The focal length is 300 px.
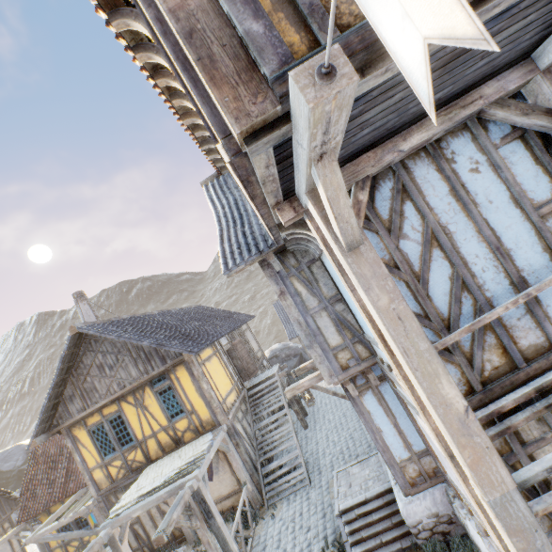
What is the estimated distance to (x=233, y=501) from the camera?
11337 millimetres

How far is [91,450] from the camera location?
466 inches

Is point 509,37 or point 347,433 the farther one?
point 347,433

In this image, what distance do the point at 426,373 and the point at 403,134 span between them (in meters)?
2.35

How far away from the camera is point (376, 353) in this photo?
5.73 m

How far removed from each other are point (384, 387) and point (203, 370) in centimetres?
761

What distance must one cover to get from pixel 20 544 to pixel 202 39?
2733 centimetres

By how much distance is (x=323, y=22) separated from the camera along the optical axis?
5.23 feet

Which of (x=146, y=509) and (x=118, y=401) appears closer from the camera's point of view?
(x=146, y=509)

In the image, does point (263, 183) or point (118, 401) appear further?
point (118, 401)

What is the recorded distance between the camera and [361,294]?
103 inches

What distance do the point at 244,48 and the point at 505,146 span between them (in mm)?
3244

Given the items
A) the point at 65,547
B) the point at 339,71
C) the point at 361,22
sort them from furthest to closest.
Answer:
the point at 65,547 > the point at 361,22 > the point at 339,71

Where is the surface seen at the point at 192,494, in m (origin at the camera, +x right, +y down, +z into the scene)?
(-2.29, 5.98, 8.36)

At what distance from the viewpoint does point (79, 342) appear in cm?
1167

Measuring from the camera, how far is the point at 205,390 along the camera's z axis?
38.0 ft

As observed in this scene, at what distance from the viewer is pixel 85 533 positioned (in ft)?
38.7

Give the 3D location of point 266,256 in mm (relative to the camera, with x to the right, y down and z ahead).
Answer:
(-181, -390, 5974)

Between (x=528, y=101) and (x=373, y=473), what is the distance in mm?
8696

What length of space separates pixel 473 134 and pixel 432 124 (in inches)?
29.1

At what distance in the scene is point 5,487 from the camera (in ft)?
97.9

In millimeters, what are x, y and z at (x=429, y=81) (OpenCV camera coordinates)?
(408, -517, 786)

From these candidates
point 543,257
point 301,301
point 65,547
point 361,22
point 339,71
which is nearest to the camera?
point 339,71
